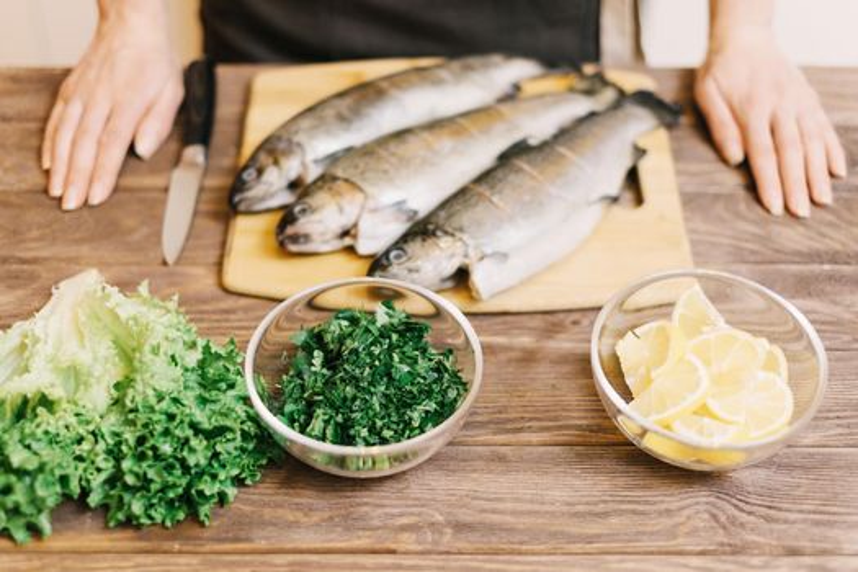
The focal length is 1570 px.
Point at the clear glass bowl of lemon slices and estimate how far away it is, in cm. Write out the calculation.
Pixel: (706, 368)
Edges: (592, 344), (822, 394)
Span in pixels = sqrt((822 - 592)^2 + (394 - 344)^2) = 235 px
Actual span: about 14.1 cm
Depth = focal length * actual span / span in pixels = 1570 * 14.1 / 235 = 94.2 cm
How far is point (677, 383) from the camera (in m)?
0.92
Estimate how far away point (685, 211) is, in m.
1.10
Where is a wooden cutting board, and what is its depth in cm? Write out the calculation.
Pixel: (543, 291)
Edges: (239, 160), (687, 242)
Span in pixels = sqrt((687 - 239)^2 + (242 - 160)^2) = 455 px
Actual span: about 30.9 cm
Depth = focal length * actual span / span in pixels = 1570 * 30.9 / 455 = 106.6 cm
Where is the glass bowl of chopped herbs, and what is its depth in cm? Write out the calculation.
Pixel: (363, 375)
Edges: (245, 379), (481, 368)
Span in pixels = sqrt((481 - 245)^2 + (379 - 368)^2) = 236 px
Actual span: about 13.9 cm
Depth = focal length * actual span / span in pixels = 1570 * 13.9 / 236 = 92.5 cm
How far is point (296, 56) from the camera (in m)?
1.28
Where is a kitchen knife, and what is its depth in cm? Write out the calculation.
Pixel: (188, 157)
Edges: (170, 265), (206, 58)
Span in pixels = sqrt((206 - 170)^2 + (265 - 58)^2) = 210 px
Actual span: about 15.0 cm
Depth = focal length * actual span / span in pixels = 1570 * 15.0 / 210 = 112.1 cm
